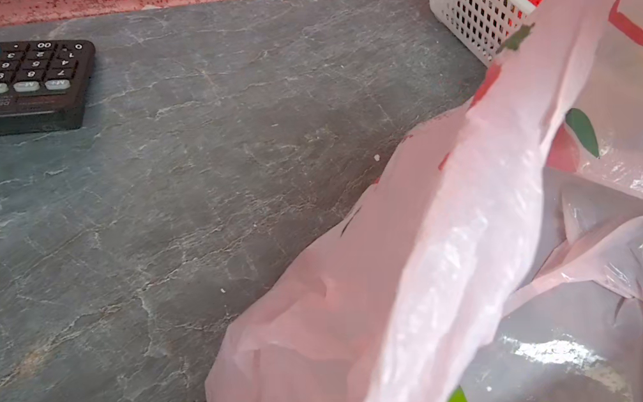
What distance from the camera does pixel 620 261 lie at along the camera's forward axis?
279mm

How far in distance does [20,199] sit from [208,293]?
160 mm

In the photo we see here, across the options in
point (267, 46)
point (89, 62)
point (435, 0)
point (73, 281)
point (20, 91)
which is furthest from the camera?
point (435, 0)

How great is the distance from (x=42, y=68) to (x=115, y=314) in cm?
22.8

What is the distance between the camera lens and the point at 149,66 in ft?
1.48

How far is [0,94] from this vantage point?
1.242 ft

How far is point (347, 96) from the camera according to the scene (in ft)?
1.44

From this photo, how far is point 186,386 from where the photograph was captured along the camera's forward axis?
0.27 metres

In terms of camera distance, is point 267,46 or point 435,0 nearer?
point 267,46

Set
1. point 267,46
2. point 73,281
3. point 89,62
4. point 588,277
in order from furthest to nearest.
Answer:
point 267,46, point 89,62, point 73,281, point 588,277

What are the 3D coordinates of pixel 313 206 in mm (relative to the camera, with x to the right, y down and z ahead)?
(-3, 4, 353)

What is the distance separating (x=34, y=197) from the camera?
13.83 inches

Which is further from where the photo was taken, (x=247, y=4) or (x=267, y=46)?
(x=247, y=4)

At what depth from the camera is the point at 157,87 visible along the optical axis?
43.3 centimetres

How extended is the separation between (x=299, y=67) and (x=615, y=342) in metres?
0.37

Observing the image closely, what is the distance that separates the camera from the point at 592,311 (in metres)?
0.28

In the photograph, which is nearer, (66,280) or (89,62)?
(66,280)

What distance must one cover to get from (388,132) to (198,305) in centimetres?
22.1

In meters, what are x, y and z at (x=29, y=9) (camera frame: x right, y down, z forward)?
(-0.300, -0.187, 0.503)

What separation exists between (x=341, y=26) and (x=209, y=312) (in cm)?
35.5

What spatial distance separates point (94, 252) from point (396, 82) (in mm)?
310

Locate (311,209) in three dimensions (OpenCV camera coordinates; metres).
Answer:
(-0.005, 0.007, 0.351)

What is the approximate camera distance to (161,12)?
0.51 meters
